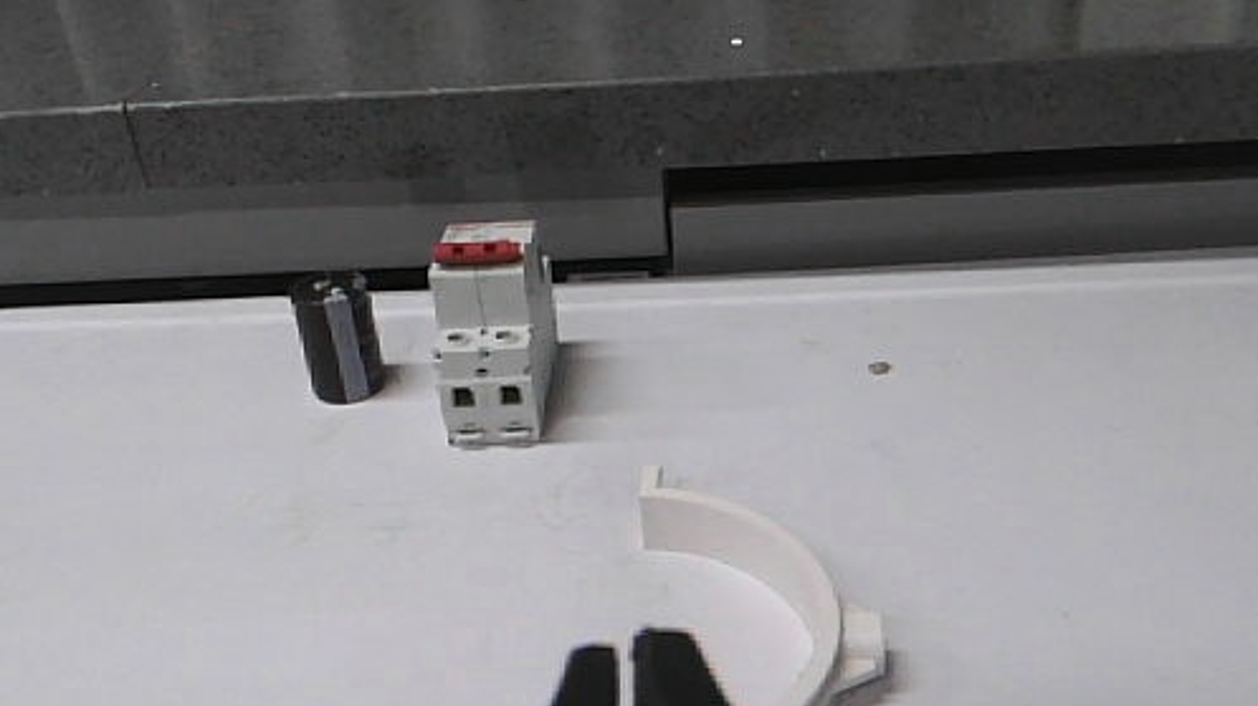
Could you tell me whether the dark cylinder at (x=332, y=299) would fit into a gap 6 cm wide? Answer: Yes.
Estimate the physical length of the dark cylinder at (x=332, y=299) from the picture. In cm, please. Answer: 5.2 cm.
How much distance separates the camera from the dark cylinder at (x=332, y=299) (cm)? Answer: 48.3 cm.
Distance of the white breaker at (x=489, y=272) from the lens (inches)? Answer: 17.6 in.
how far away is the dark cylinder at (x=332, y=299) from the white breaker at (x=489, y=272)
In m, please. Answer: 0.074 m.
